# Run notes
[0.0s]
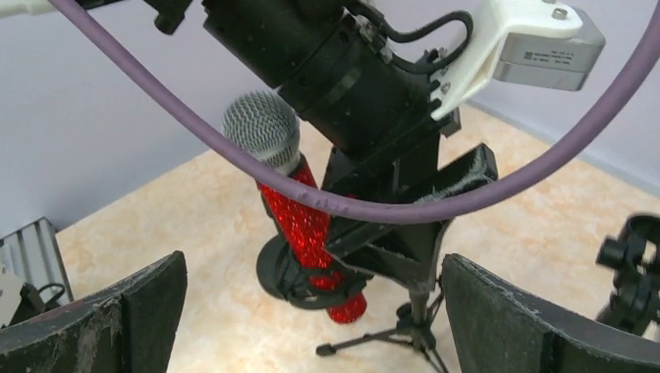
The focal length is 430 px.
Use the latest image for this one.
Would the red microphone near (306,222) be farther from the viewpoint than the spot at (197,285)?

no

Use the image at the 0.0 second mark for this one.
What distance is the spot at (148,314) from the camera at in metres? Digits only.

0.113

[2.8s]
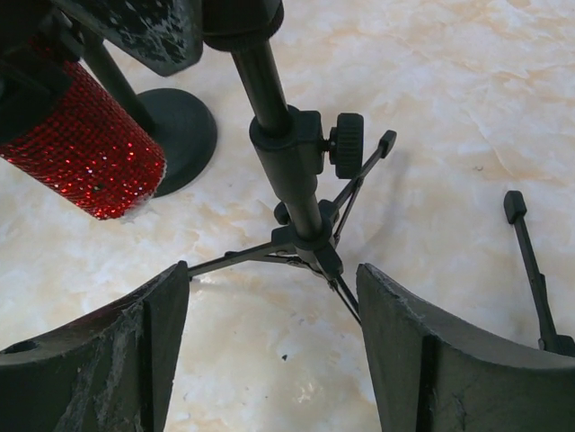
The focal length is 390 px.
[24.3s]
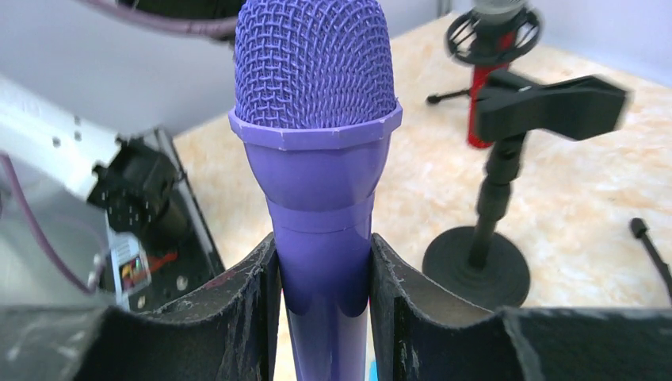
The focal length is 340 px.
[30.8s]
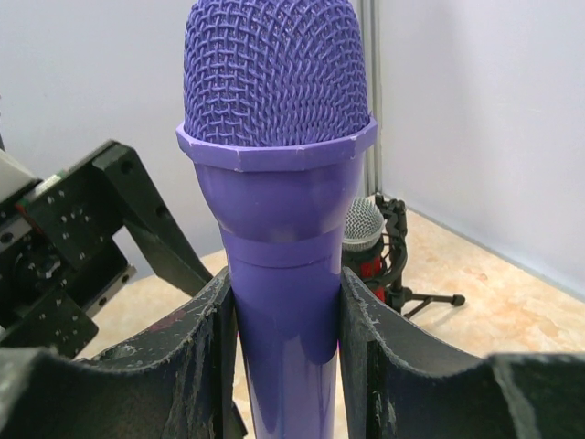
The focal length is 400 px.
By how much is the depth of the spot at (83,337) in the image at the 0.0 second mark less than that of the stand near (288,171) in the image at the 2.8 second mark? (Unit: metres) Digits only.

0.052

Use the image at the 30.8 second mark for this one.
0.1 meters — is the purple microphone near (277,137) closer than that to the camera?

yes

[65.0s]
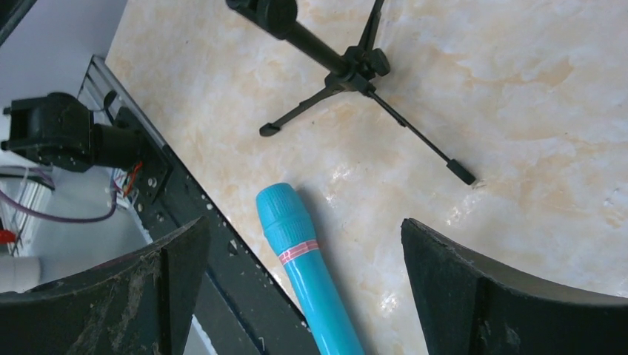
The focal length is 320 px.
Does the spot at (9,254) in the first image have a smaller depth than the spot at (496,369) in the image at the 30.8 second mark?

no

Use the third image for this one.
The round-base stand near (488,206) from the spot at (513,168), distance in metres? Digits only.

0.046

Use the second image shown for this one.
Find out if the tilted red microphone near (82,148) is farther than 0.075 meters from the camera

yes

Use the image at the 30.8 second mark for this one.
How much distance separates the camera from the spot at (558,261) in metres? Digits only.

0.589

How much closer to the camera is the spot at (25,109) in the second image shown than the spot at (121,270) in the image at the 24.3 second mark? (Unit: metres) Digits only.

0.355

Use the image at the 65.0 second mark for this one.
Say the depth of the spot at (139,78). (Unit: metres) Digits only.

0.538

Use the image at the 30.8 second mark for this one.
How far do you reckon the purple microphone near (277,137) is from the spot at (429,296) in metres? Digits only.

0.508

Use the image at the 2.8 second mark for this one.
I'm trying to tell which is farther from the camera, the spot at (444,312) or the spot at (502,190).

spot at (502,190)

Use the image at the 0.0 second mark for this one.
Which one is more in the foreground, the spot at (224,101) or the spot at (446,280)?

spot at (446,280)

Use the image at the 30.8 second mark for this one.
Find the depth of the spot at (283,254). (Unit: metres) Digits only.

0.102

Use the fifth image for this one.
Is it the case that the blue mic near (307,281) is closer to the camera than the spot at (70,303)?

no

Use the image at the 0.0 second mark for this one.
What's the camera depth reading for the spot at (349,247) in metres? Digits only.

0.232

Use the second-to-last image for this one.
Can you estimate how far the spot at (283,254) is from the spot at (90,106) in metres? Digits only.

0.638

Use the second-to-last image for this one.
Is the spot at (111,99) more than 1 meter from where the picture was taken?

no

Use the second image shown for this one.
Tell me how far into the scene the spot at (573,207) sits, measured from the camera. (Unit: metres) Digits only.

0.269

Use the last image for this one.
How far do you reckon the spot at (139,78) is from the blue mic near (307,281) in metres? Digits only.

0.473

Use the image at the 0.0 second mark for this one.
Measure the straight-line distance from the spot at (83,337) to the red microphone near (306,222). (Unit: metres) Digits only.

0.234

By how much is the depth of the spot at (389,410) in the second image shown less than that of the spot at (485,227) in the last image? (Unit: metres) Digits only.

0.121

